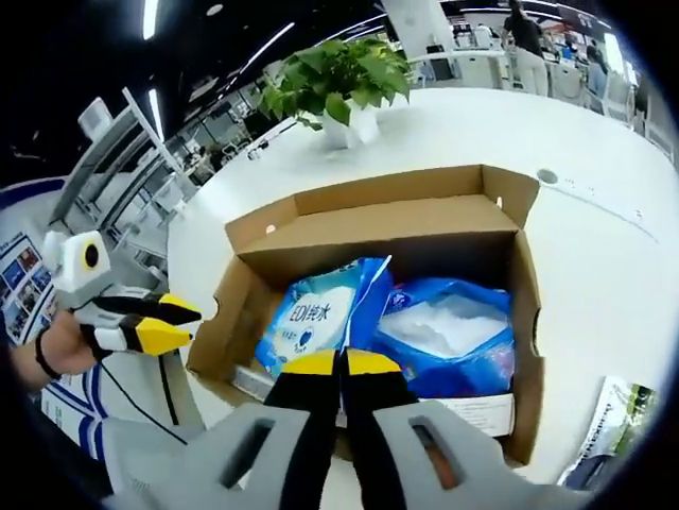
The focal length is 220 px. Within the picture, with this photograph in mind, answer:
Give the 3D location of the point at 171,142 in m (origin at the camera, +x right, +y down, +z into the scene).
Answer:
(-4.291, -2.748, 3.972)

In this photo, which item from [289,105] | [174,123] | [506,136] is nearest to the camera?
[506,136]

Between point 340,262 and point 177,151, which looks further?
point 177,151

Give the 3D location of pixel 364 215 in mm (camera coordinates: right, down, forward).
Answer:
(29, -43, 265)

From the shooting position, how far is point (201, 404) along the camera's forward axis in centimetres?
22.9

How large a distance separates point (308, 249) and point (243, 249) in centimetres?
10.3

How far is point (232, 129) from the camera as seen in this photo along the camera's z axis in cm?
466.9

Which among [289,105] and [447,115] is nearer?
[289,105]

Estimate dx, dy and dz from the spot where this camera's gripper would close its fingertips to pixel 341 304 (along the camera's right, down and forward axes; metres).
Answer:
(-0.011, -0.020, 0.020)

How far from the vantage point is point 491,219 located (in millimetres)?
148

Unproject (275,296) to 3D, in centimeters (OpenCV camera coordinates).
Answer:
(-8.9, 6.3, 29.4)

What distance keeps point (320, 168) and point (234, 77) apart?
19.990 feet

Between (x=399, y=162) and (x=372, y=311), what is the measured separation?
35.0 cm

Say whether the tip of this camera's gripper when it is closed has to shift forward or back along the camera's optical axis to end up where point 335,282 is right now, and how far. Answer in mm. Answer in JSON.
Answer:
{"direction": "forward", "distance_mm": 39}

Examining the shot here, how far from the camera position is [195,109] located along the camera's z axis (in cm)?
395.3

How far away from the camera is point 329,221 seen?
0.277 m

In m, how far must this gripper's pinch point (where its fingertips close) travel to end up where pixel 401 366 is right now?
0.042

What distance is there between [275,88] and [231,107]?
584.9 centimetres

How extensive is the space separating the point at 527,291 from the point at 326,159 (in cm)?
53.7

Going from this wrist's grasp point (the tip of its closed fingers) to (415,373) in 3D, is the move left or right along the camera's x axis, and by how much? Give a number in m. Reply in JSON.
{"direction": "right", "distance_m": 0.040}

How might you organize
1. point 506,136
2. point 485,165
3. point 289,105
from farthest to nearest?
point 289,105 → point 506,136 → point 485,165

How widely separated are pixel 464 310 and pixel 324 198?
26.5cm

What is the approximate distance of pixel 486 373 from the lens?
0.343 feet

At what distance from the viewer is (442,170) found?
253 mm

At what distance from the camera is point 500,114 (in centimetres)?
38.0

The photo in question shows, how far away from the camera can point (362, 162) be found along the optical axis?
0.457m
